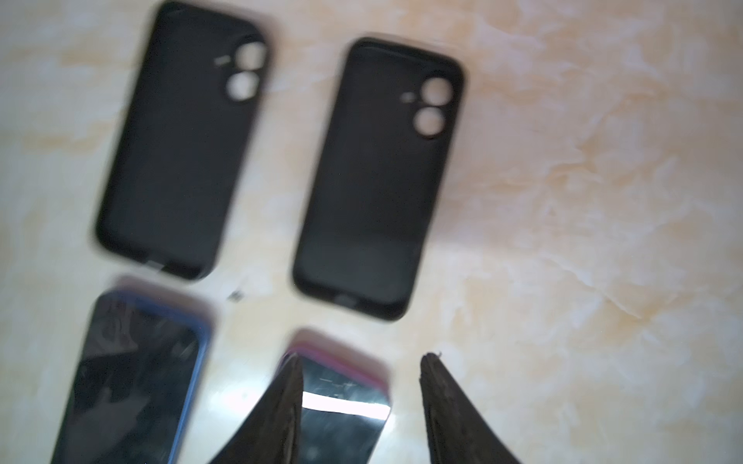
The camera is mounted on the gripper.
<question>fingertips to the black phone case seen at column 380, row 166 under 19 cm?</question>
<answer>yes</answer>
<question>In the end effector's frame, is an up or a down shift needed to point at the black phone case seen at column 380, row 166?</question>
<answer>up</answer>
